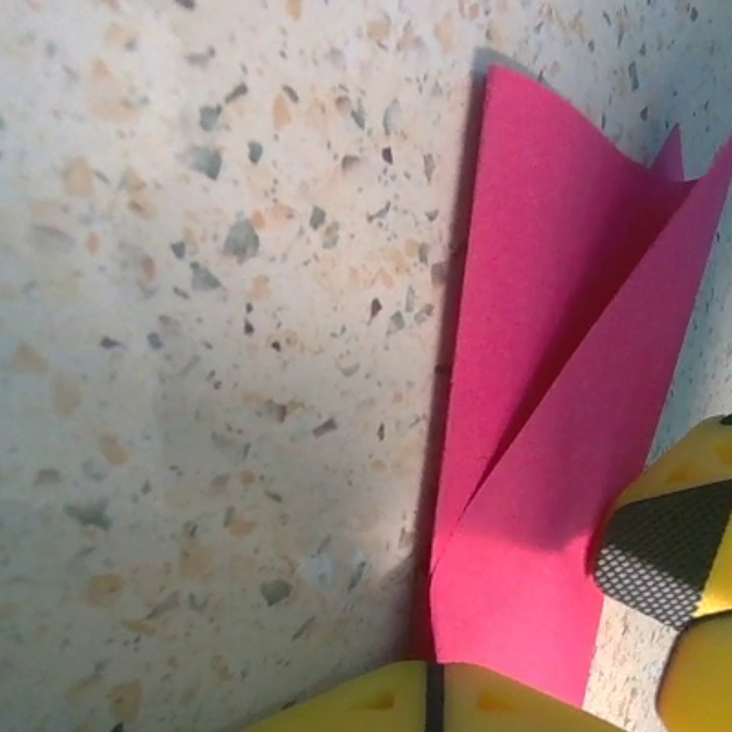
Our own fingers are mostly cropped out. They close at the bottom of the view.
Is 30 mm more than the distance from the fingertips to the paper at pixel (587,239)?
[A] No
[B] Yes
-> A
